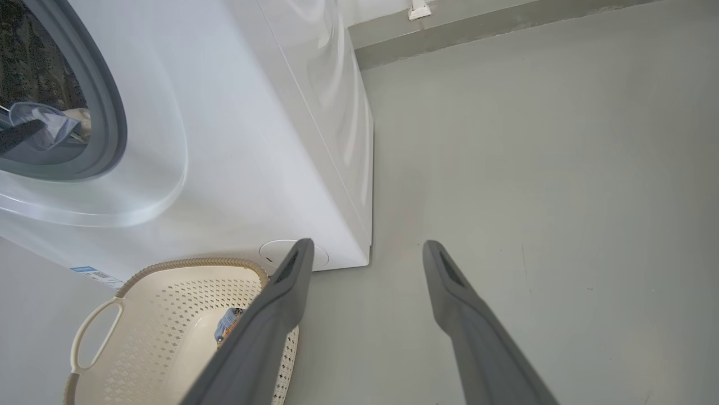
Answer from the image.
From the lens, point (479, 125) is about 62cm away.
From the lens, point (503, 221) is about 45cm away.
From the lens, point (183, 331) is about 50cm away.
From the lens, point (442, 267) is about 9cm away.
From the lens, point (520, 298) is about 37cm away.
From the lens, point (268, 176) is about 30cm away.
